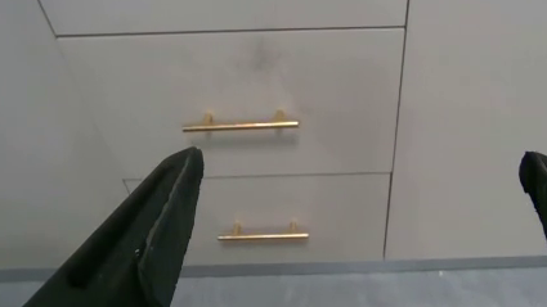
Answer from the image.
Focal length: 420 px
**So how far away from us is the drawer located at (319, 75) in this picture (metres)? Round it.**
0.55 m

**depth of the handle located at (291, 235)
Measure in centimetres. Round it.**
73 cm

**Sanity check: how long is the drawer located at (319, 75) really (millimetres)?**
415 mm

